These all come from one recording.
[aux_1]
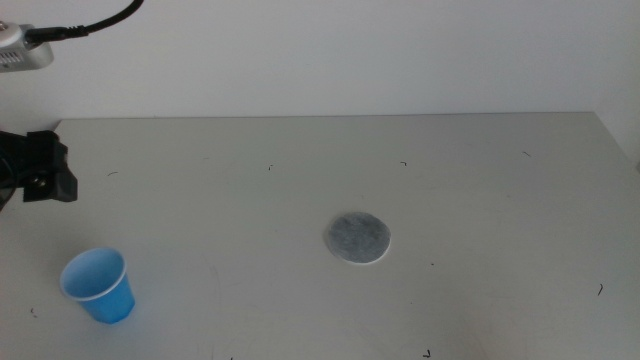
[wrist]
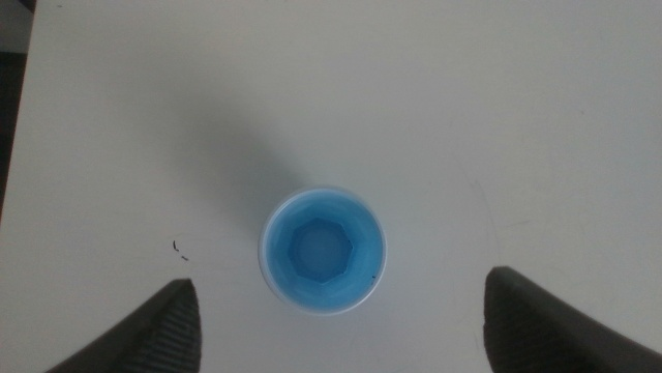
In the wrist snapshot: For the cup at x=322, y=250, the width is 2.8 inches.
